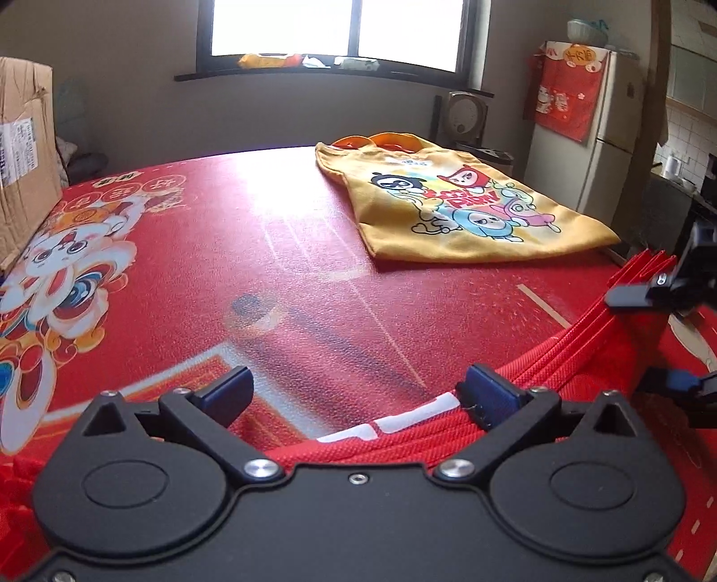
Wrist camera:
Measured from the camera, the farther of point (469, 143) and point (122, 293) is point (469, 143).
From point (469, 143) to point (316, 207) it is 153.2 cm.
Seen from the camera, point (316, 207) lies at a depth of 36.2 cm.
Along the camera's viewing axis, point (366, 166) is 52.0 cm out.
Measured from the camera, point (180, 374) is 16.4 cm away.
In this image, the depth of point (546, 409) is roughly 7.9 cm.
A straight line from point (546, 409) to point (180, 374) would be 17.4 cm long.
